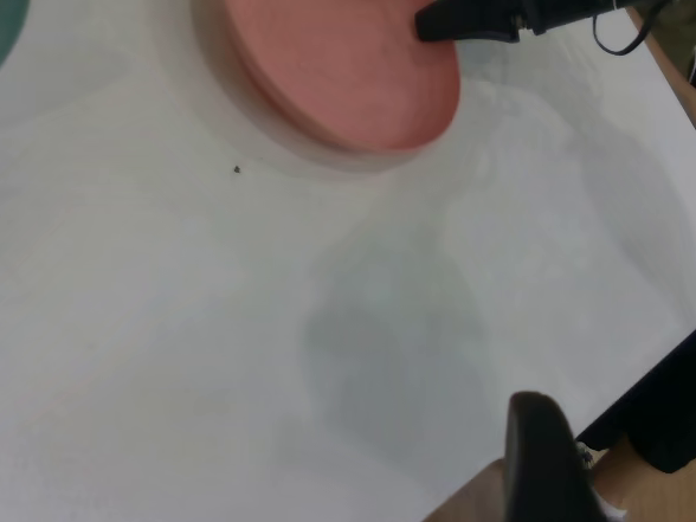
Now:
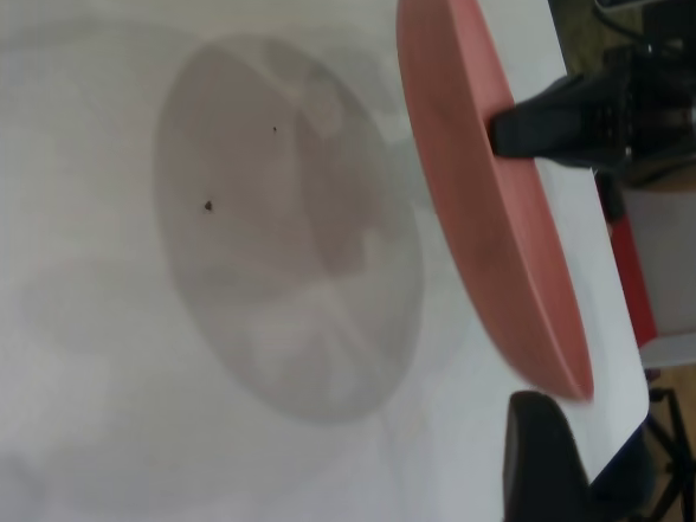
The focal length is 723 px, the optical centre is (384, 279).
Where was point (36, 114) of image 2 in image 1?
[102, 145]
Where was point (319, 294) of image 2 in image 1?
[349, 224]
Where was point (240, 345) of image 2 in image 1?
[287, 271]
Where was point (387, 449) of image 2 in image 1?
[438, 332]
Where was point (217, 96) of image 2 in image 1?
[232, 98]
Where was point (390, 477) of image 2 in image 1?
[444, 354]
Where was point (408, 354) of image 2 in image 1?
[447, 257]
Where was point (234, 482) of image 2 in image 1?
[302, 366]
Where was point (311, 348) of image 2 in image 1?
[350, 265]
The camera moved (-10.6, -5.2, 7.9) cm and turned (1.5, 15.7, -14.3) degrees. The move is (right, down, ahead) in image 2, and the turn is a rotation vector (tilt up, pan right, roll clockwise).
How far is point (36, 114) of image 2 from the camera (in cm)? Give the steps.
Same point in image 1: (102, 145)
Lens distortion: small
With the camera's turn undone = (102, 145) rotated by (-1.5, -15.7, 14.3) degrees = (-106, 43)
Shift in x = -106 - 36 = -142 px
Pixels from centre = -106 - 384 = -490 px
Depth = (focal length · move right - pixels from centre · move ahead) / shift = (723 · (-10.6) - (-490) · 7.9) / (-142) = (-7663.8 - (-3871)) / (-142) = -3792.8 / (-142) = 26.7 cm
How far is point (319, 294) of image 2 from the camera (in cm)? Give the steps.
Same point in image 1: (349, 224)
Lens distortion: small
With the camera's turn undone = (349, 224) rotated by (-1.5, -15.7, 14.3) degrees = (158, 208)
Shift in x = 158 - 319 = -161 px
Pixels from centre = 158 - 384 = -226 px
Depth = (focal length · move right - pixels from centre · move ahead) / shift = (723 · (-10.6) - (-226) · 7.9) / (-161) = (-7663.8 - (-1785.4)) / (-161) = -5878.4 / (-161) = 36.5 cm
